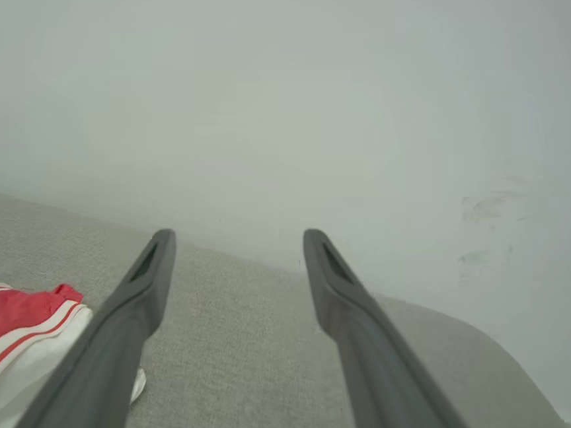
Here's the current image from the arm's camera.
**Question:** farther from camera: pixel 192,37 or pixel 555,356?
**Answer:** pixel 555,356

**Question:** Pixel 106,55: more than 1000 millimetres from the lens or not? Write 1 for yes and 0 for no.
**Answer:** 0

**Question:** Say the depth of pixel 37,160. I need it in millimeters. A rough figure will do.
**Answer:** 562

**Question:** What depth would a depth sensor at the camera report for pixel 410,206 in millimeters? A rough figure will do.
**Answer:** 563

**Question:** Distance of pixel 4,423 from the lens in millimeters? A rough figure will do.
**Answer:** 163

